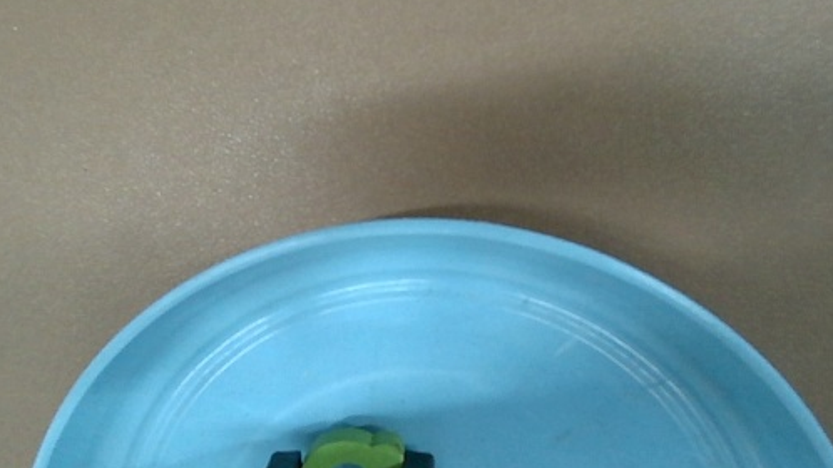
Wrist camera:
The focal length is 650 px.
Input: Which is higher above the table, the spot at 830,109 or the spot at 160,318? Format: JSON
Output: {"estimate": "spot at 160,318"}
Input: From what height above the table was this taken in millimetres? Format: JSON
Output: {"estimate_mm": 159}
